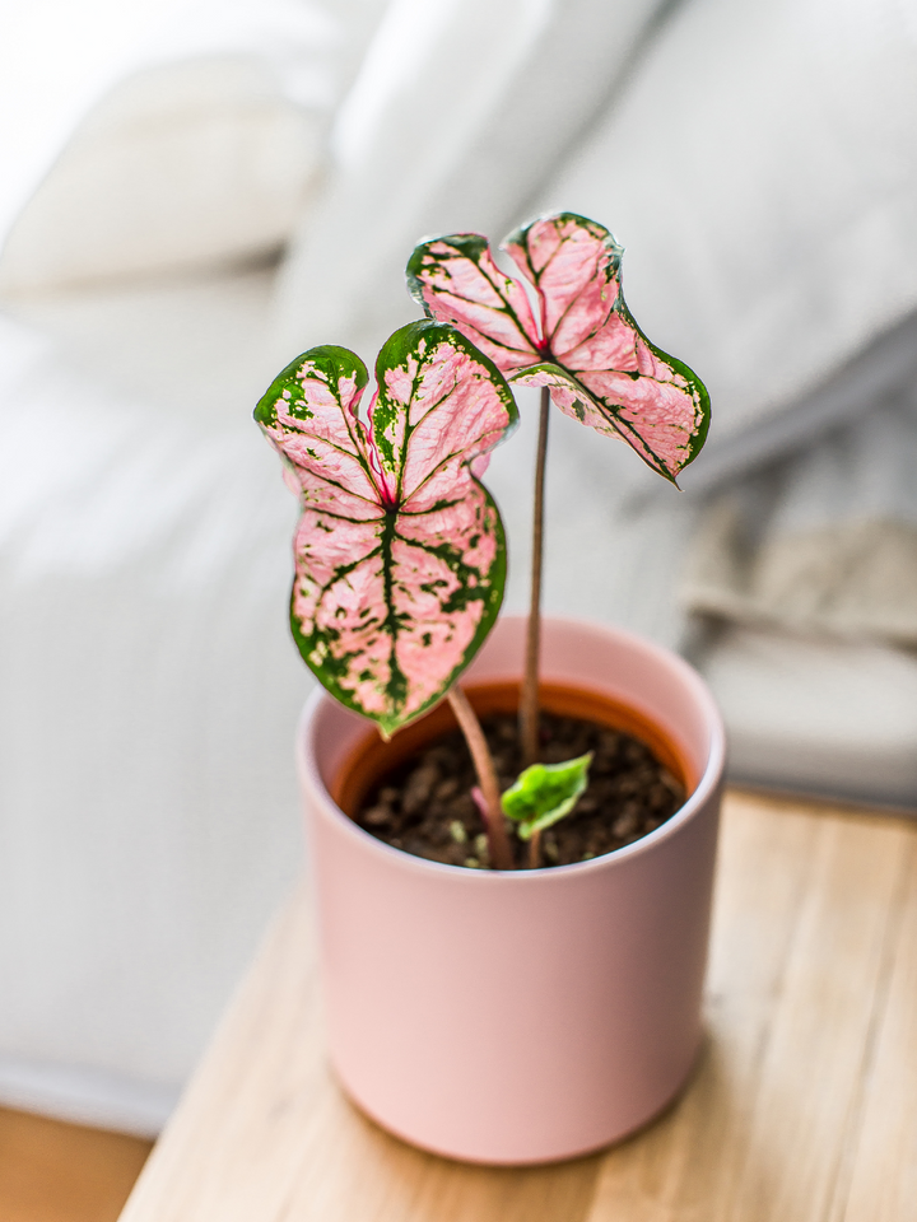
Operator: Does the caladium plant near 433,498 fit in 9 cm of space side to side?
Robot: nope
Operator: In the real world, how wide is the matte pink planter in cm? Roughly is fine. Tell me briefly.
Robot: Maybe 13 cm.
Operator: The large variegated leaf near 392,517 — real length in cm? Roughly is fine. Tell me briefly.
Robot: Maybe 11 cm.
